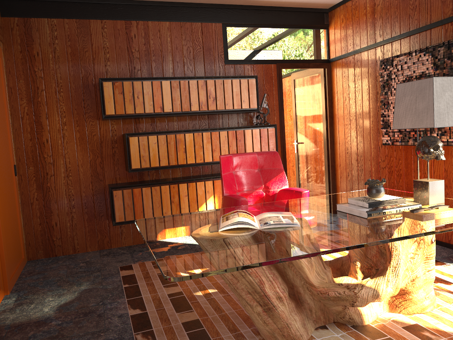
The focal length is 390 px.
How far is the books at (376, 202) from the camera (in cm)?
228.4
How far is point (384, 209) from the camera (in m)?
2.25
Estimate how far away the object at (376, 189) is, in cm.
229.4
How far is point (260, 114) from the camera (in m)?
4.36
